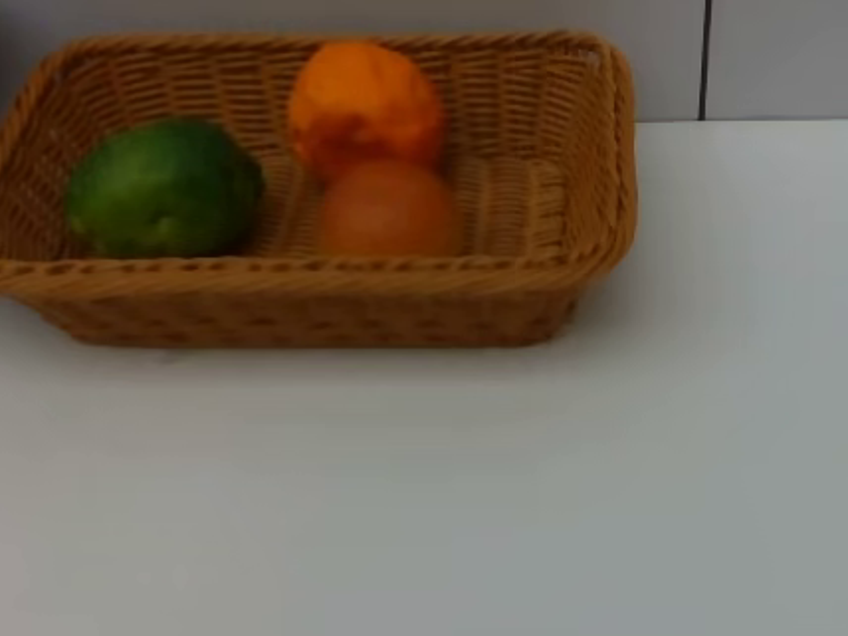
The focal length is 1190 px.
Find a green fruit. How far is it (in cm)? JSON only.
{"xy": [167, 189], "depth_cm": 53.5}
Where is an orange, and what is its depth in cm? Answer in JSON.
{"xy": [365, 104], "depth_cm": 56.0}
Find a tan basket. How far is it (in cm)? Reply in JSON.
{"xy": [541, 109], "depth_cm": 63.3}
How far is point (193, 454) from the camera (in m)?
0.513
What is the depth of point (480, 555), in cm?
47.2
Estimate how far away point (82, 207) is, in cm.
53.8
